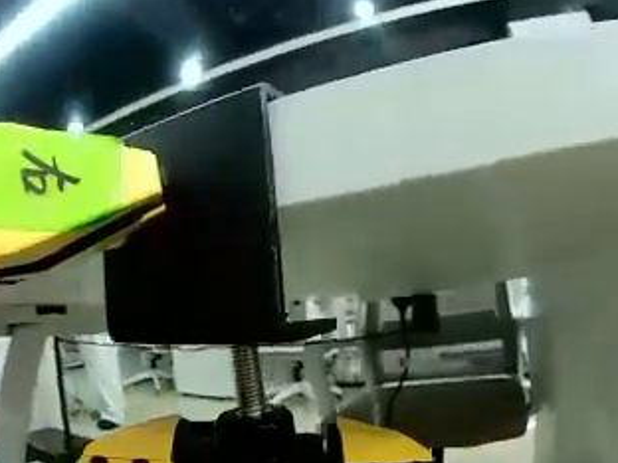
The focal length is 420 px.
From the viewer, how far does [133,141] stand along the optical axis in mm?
94

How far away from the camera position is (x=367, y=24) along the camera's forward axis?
2.973 metres

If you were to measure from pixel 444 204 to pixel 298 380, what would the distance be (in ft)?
9.906

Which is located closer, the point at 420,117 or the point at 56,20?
the point at 420,117

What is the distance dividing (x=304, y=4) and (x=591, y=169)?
339.9 cm

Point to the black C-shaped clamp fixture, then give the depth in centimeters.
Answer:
(203, 218), 8.5 centimeters

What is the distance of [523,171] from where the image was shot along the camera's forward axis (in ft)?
0.239

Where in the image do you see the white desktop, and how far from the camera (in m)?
(561, 139), 0.063 m

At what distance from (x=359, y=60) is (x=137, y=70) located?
2051mm

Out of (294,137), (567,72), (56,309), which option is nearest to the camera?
(567,72)

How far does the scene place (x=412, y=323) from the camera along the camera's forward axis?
630 mm

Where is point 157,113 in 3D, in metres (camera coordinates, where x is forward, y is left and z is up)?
(4.047, 1.564, 1.236)

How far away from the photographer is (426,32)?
3.252m

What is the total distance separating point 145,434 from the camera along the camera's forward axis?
8.9 centimetres

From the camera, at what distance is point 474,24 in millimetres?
3128

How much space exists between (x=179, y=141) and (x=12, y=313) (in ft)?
1.695

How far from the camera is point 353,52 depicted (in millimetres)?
3469

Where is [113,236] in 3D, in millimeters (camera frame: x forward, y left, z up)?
(85, 42, -1)

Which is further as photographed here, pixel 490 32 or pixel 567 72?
pixel 490 32

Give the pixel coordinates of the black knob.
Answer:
[252, 460]
